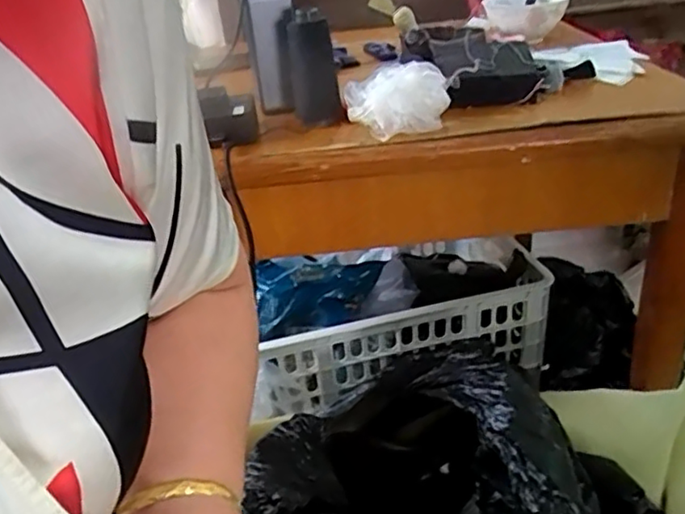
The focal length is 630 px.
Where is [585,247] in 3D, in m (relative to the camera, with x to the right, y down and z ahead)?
(0.586, -0.022, 1.519)

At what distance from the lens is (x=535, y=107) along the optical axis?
63.5 cm

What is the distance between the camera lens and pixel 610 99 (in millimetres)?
709

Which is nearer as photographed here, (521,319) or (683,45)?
(521,319)

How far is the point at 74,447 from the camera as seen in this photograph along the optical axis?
0.211 m

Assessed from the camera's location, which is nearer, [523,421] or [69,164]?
[69,164]

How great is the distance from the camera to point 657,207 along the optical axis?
642 mm

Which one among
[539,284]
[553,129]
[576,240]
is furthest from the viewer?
[576,240]

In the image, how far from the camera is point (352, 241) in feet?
2.134

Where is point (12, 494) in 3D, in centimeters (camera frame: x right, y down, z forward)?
(-9.7, 7.0, 18.5)

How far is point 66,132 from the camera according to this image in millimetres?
191

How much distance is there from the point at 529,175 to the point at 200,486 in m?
0.455

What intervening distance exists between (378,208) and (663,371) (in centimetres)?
42.5

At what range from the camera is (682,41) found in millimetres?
1269

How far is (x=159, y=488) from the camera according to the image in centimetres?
28.1

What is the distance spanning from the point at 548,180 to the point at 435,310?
1.098 ft

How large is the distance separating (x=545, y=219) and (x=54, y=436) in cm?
54.5

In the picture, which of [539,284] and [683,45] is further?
[683,45]

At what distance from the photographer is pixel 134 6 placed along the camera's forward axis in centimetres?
21.3

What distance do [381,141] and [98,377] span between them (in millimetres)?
430

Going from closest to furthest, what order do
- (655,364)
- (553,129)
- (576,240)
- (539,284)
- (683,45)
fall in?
(553,129) → (655,364) → (539,284) → (683,45) → (576,240)

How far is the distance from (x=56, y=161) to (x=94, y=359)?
69mm

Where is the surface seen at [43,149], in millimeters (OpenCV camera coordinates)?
(-90, -32, 188)
